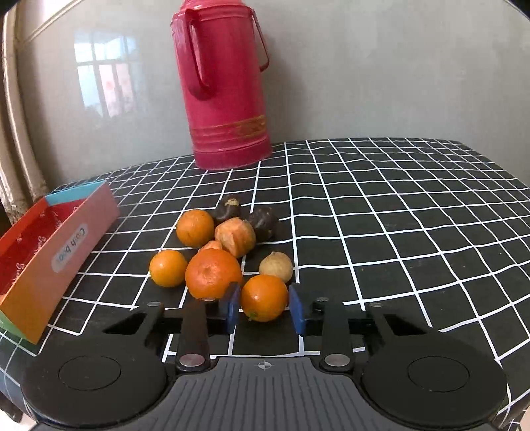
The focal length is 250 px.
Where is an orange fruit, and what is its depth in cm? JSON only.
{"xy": [264, 295], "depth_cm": 14.9}
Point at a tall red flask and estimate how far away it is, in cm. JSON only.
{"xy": [216, 51], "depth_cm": 28.9}
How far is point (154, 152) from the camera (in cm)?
52.3
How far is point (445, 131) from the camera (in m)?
0.456
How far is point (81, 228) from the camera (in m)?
0.233
